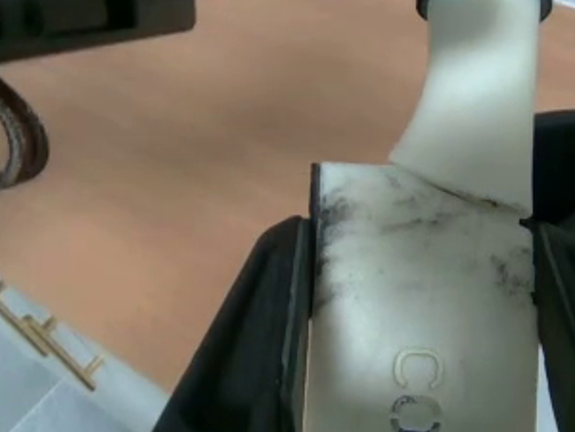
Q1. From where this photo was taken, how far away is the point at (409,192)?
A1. ~13.0 cm

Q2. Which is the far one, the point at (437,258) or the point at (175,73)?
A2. the point at (175,73)

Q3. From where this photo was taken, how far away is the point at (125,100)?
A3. ~75.2 cm

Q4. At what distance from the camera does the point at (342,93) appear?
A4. ~70.0 cm

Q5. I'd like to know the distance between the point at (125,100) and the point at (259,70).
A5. ~15.6 cm

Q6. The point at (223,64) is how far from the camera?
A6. ~77.8 cm

